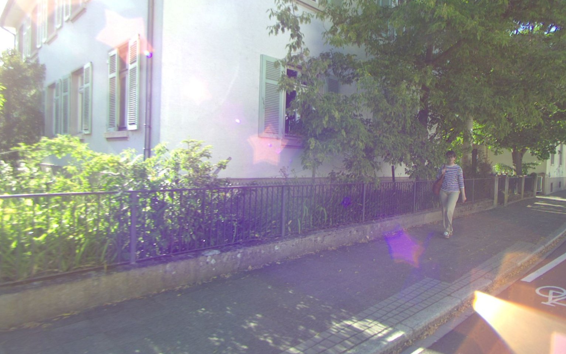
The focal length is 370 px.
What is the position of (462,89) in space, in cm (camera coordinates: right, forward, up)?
(372, 736, 173)

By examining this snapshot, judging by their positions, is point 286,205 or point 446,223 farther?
point 446,223

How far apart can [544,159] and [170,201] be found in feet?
78.4

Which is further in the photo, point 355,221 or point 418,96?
point 418,96

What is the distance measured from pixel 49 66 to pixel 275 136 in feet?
31.8

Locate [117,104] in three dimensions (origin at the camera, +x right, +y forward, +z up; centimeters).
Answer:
(-380, 862, 161)

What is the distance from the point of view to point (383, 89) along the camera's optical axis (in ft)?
25.4

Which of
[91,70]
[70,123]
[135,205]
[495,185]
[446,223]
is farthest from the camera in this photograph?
[495,185]

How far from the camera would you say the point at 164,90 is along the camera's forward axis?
259 inches

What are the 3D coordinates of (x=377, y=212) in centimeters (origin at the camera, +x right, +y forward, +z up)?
(196, 751, -70)

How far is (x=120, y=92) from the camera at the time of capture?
8600 mm

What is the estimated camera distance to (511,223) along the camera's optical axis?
9090mm

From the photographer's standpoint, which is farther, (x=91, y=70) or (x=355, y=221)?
(x=91, y=70)

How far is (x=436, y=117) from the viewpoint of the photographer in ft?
28.1

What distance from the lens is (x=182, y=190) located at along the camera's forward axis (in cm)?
425

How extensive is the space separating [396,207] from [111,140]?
6.54 m

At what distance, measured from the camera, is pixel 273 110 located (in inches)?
323

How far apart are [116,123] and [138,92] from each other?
6.76 feet

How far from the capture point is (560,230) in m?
8.34

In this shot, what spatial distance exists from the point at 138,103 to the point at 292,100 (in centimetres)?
288

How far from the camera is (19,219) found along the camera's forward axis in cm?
369

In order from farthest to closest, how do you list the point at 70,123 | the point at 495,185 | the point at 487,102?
1. the point at 495,185
2. the point at 70,123
3. the point at 487,102

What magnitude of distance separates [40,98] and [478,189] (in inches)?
628
